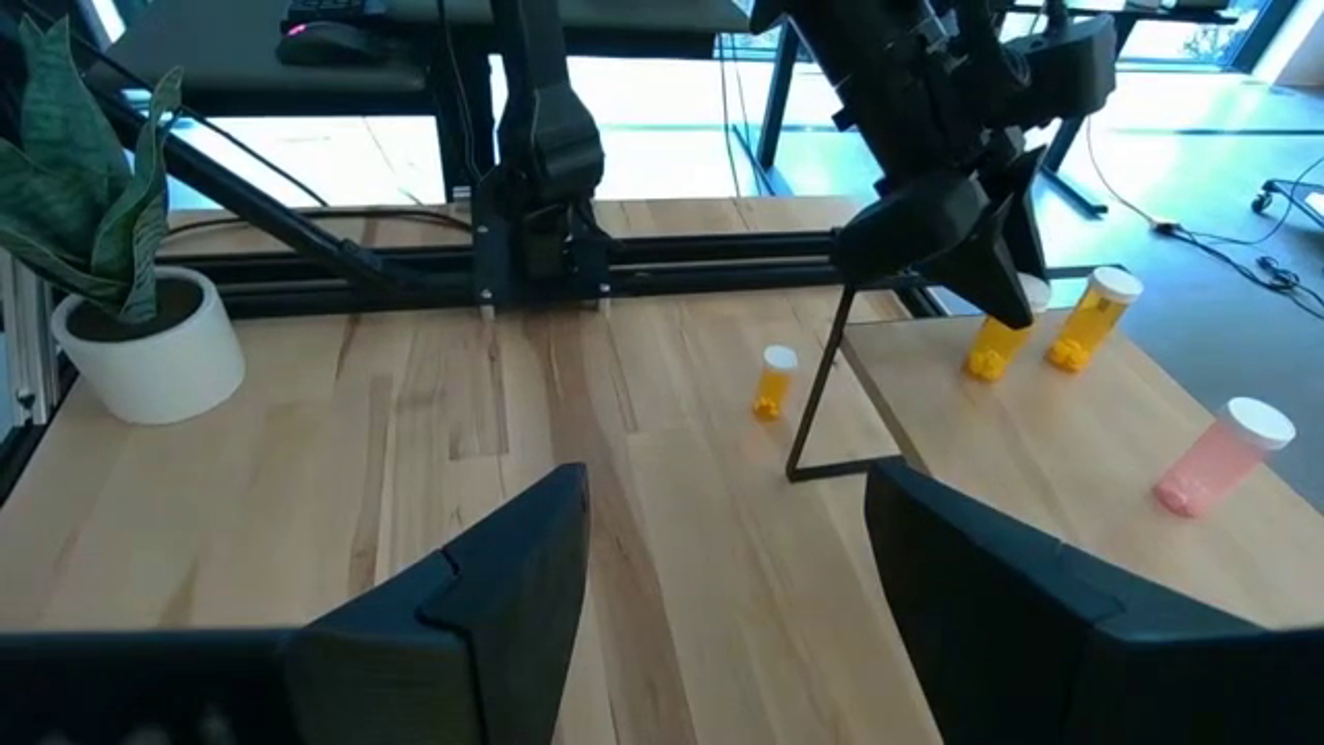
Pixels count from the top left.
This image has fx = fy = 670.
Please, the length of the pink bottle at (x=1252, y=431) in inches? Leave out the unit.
2.5
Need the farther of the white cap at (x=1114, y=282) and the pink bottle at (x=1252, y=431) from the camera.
white cap
